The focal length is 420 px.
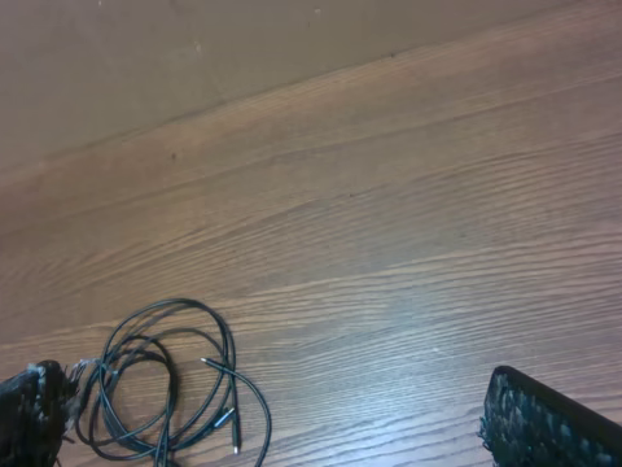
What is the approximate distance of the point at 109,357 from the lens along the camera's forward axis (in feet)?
1.745

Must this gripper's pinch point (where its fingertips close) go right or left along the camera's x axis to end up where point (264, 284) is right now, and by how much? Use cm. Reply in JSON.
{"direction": "left", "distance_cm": 5.3}

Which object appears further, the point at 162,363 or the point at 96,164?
the point at 96,164

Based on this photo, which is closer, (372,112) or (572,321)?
(572,321)

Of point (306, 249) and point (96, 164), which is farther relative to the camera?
point (96, 164)

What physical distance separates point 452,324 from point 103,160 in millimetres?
646

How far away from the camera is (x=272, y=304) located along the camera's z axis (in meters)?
0.520

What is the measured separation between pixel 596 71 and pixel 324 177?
0.392 metres

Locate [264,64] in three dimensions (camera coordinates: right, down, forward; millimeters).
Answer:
(-77, -279, 688)

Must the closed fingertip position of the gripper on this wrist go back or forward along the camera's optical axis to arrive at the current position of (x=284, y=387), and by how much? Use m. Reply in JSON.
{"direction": "forward", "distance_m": 0.371}

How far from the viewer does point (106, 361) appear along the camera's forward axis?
20.87 inches

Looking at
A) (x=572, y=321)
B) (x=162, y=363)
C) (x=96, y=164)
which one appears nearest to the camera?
(x=572, y=321)

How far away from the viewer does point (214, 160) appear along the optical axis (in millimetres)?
674

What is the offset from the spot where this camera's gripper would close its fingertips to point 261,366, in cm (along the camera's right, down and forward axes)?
(-5.2, 11.9, 38.9)

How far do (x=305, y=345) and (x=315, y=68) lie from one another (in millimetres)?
463

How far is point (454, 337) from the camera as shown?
0.453 metres

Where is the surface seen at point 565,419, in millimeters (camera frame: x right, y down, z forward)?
(42, 31, 72)

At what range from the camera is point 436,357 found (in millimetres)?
448

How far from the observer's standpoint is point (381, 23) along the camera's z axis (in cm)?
65.5

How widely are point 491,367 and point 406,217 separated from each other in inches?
7.82

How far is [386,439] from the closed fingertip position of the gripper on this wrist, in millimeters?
374

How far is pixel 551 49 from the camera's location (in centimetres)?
62.6

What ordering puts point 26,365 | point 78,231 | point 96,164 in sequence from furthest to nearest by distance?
point 96,164 → point 78,231 → point 26,365

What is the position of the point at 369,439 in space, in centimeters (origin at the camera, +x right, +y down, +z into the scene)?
(5.8, 20.5, 42.2)

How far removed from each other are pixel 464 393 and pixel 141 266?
17.61 inches

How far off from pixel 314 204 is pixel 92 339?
1.164 feet

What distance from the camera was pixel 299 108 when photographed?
0.688 metres
